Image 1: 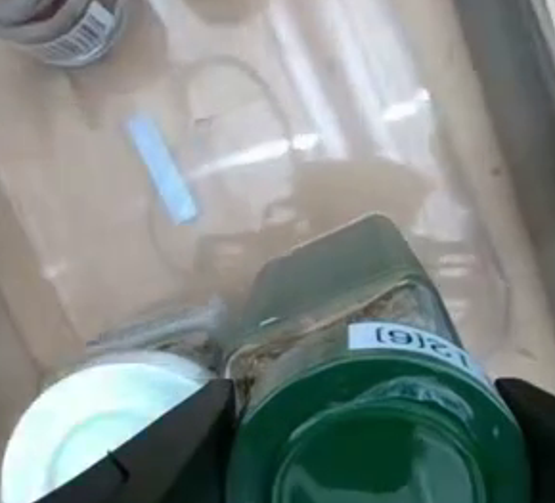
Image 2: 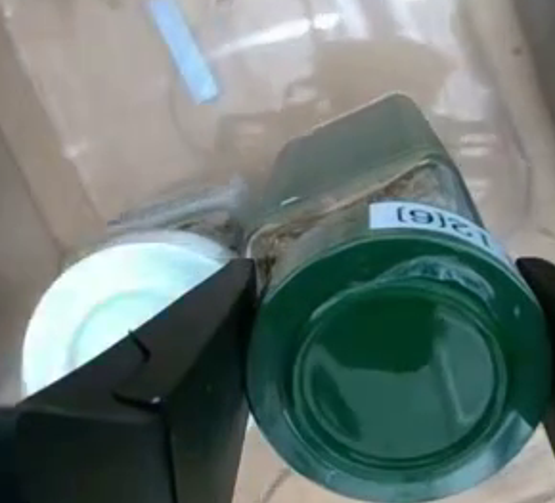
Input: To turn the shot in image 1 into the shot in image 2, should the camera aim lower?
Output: yes
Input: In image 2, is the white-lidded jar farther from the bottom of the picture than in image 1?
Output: yes
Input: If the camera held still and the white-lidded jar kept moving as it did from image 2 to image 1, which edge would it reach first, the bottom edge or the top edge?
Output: the bottom edge
